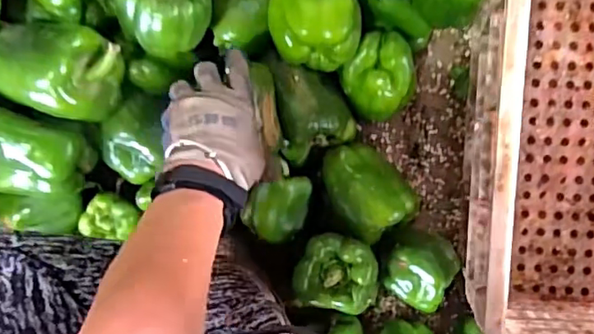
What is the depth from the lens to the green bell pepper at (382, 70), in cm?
63.9
